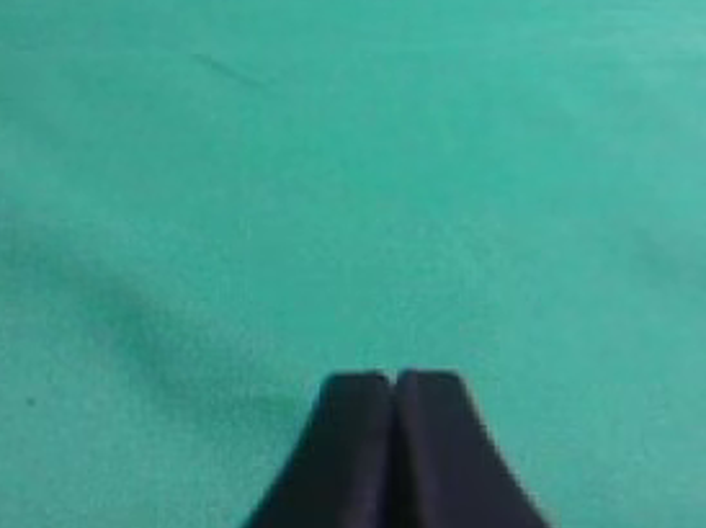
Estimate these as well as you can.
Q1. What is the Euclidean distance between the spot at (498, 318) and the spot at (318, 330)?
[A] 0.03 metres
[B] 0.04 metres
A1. [B]

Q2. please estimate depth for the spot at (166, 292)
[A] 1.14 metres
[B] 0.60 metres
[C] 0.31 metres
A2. [C]

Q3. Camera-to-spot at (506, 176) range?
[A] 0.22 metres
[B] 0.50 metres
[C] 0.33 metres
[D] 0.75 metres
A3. [C]

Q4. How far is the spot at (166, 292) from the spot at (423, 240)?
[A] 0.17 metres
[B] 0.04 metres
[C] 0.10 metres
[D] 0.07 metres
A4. [D]

